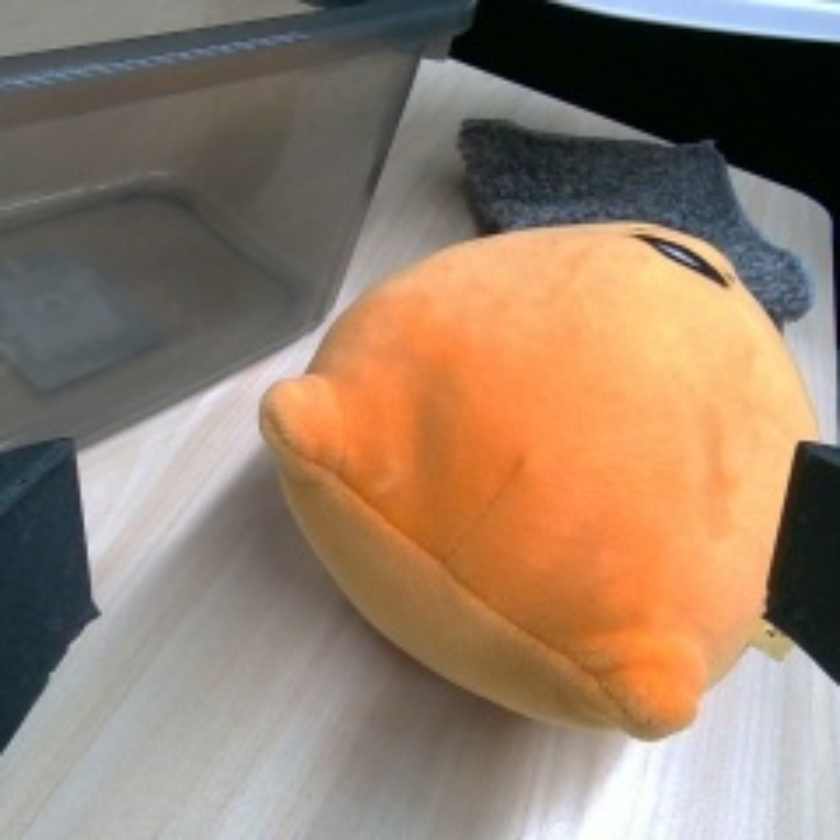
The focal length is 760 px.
(1) Which is nearest the camera out of the plush and the grey cloth? Tell me briefly.
Solution: Of the plush and the grey cloth, the camera is closer to the plush.
(2) Looking at the picture, what's the actual width of the plush? Tell me briefly.
Solution: The estimated width of the plush is 11.1 centimeters.
